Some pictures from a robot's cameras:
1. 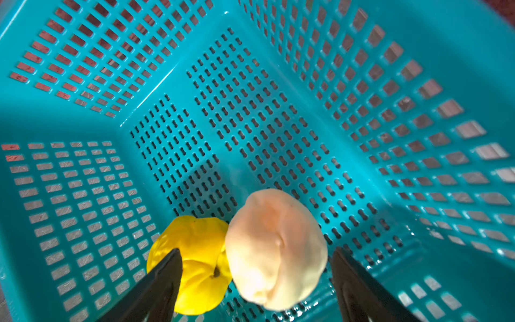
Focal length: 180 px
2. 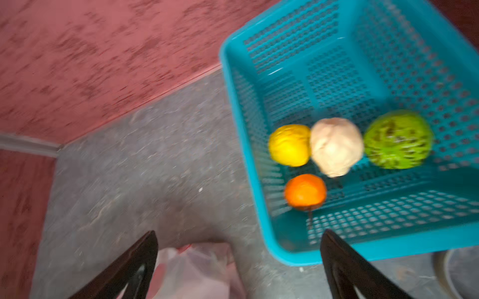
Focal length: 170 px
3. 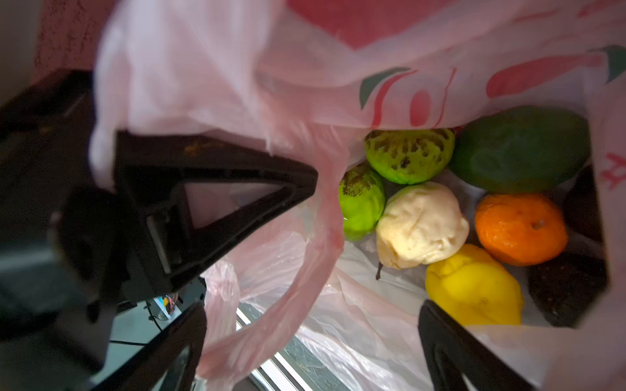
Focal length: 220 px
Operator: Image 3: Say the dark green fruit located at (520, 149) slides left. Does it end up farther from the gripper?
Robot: Nope.
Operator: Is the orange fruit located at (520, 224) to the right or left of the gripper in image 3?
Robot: Right.
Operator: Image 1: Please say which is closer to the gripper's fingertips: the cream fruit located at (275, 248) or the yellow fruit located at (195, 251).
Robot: The cream fruit.
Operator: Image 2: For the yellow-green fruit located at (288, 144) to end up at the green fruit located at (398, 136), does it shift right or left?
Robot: Right.
